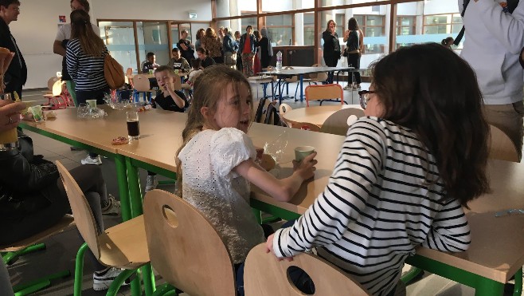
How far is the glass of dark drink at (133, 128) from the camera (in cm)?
208.8
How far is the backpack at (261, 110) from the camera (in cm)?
291.8
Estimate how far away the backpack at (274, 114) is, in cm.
287.7
